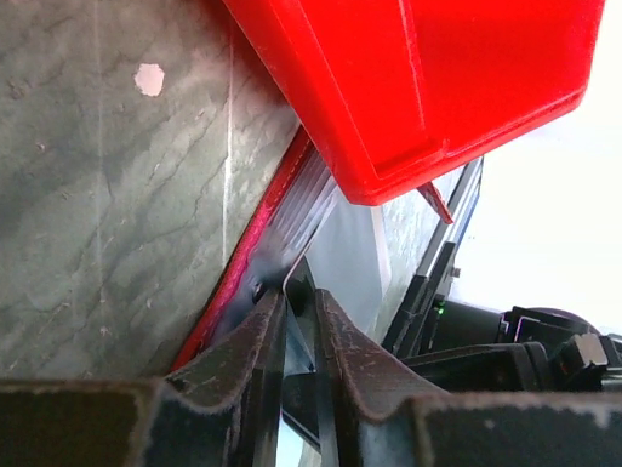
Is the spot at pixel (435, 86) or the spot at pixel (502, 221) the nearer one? spot at pixel (435, 86)
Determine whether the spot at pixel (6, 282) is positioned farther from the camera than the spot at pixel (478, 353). No
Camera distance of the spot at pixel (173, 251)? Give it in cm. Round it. 11
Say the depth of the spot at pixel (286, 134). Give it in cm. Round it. 15
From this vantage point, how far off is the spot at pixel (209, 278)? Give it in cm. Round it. 13
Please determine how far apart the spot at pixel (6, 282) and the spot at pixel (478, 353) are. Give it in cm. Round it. 14
